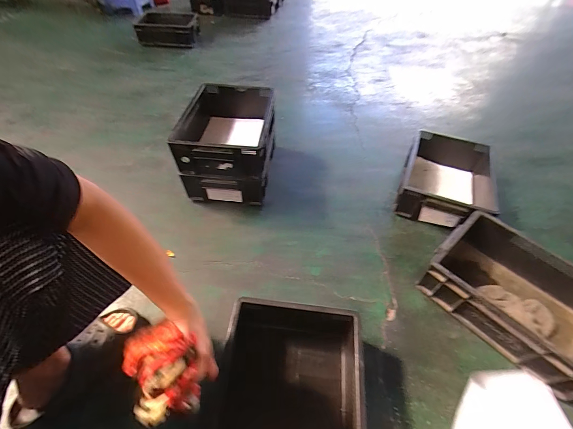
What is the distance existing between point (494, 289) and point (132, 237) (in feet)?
2.625

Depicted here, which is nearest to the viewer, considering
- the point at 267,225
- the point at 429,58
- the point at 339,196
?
the point at 267,225

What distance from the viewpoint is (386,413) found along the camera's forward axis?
1.737 feet

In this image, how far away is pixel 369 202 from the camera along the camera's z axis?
896 millimetres

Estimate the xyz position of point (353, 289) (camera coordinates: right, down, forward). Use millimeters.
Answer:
(167, 186, 691)

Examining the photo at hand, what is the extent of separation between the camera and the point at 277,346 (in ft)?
1.964

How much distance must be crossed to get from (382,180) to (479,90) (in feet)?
2.962

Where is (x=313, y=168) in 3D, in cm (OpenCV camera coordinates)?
(9.7, -16.2, 98.3)

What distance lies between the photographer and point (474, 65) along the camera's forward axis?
5.097 ft

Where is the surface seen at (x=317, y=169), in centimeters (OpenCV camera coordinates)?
(10.9, -16.0, 98.0)

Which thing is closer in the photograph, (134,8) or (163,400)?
(163,400)

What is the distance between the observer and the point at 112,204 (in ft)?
1.159

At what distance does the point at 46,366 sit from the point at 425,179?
1.112 meters

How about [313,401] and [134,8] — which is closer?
[313,401]

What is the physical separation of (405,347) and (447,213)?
38.4 cm

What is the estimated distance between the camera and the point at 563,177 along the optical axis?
0.977 meters

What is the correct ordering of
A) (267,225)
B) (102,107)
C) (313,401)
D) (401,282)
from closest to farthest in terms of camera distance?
1. (313,401)
2. (401,282)
3. (267,225)
4. (102,107)

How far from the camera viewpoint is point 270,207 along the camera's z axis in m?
0.873

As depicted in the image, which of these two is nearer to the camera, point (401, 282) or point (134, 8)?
point (401, 282)

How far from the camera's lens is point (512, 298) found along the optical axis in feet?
2.125

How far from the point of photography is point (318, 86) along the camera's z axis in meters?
1.369

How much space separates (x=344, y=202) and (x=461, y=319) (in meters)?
0.438

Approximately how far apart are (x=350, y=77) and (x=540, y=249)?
1.147 m
